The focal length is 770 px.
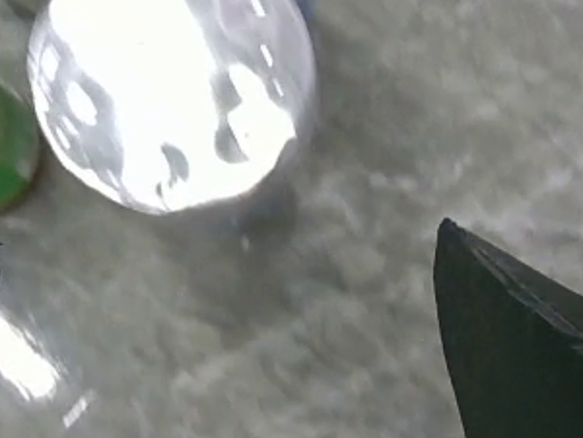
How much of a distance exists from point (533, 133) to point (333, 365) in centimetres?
11.9

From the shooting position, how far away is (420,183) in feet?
0.988

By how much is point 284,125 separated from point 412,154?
161 mm

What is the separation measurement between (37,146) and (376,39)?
0.452ft

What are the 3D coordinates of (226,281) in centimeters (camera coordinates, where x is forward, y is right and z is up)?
(29.4, -2.5, -2.3)

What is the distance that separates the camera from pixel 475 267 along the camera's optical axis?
0.412 feet

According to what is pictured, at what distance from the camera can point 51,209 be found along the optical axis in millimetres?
291

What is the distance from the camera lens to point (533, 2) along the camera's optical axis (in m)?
0.308

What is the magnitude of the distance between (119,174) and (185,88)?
2.1 cm

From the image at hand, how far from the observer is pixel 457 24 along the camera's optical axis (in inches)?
12.04

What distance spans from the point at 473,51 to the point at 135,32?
0.631 feet

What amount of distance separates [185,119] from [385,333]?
0.172 metres

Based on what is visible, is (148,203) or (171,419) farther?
(171,419)

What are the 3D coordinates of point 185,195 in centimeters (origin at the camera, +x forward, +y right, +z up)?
(14.6, -2.0, 0.5)

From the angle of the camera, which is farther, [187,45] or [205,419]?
[205,419]

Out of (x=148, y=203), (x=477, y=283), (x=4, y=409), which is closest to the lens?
(x=477, y=283)

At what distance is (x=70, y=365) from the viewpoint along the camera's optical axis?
288mm

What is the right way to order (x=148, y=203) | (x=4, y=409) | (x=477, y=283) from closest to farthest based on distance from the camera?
1. (x=477, y=283)
2. (x=148, y=203)
3. (x=4, y=409)

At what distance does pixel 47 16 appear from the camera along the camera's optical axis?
146 millimetres

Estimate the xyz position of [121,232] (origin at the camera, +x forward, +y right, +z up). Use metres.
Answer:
(0.292, -0.066, -0.005)

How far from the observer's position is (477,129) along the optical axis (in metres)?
0.304

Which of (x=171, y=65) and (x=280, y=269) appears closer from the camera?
(x=171, y=65)

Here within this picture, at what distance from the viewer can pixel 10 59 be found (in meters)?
0.293
